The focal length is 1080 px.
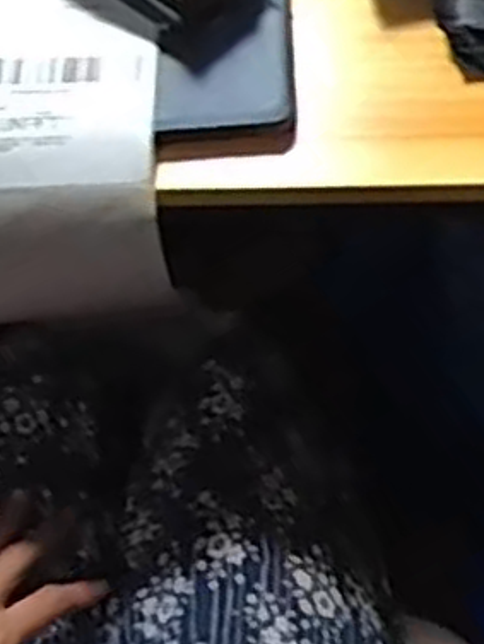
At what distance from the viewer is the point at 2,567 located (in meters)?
0.54

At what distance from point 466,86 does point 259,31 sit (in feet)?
0.32

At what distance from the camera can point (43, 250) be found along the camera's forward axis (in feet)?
1.60

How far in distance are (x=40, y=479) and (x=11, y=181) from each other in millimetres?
200

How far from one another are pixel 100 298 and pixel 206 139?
10.6 centimetres

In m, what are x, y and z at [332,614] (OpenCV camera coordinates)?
(0.045, 0.142, 0.548)

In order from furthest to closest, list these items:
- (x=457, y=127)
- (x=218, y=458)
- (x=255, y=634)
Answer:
(x=218, y=458) > (x=255, y=634) > (x=457, y=127)

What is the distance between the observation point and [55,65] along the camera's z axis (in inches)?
18.76

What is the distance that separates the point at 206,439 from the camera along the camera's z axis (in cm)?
60.1

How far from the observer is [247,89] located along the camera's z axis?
463 millimetres

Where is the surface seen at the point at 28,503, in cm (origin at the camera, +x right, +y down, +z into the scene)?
(-11.0, 9.2, 59.0)

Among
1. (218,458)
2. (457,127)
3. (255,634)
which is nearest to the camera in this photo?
(457,127)

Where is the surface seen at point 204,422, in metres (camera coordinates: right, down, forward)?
(-0.020, 0.054, 0.606)

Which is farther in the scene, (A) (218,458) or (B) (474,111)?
(A) (218,458)

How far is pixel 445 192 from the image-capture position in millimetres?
460

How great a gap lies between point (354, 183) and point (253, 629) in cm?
22.0

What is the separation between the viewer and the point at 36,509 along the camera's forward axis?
1.942ft

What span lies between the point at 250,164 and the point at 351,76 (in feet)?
0.22

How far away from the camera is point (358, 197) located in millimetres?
467

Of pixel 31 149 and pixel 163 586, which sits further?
pixel 163 586

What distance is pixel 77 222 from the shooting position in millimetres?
473

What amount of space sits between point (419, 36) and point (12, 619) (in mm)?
326

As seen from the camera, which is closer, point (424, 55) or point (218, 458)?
point (424, 55)
